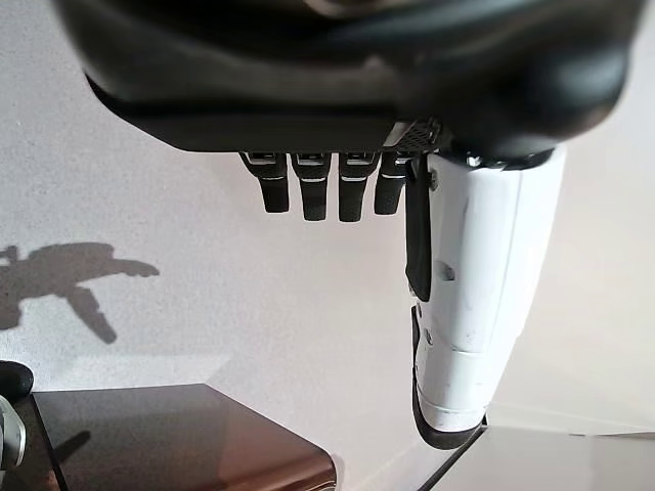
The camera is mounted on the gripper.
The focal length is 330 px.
1. Straight-line distance, the surface at (15, 148) to the brown stand @ (183, 440) in cm? Number only.
52.9
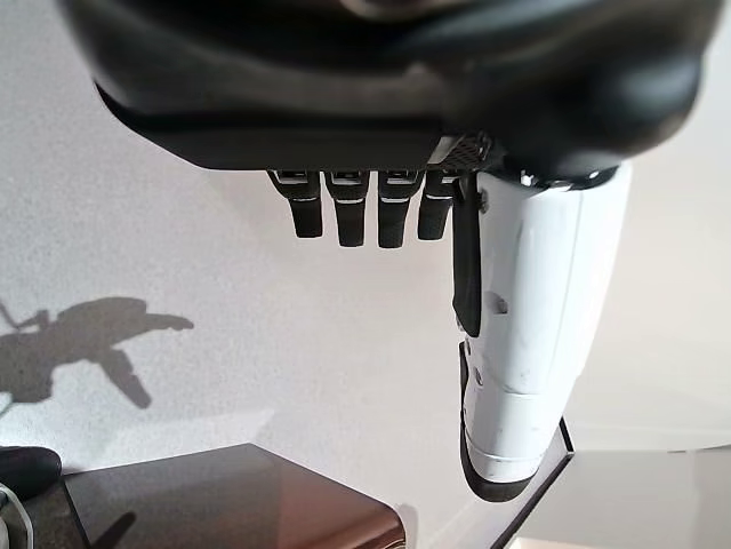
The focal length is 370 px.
2. Straight-line distance, the stool @ (227, 503) to the surface at (265, 296) in cm? Number only.
42.8
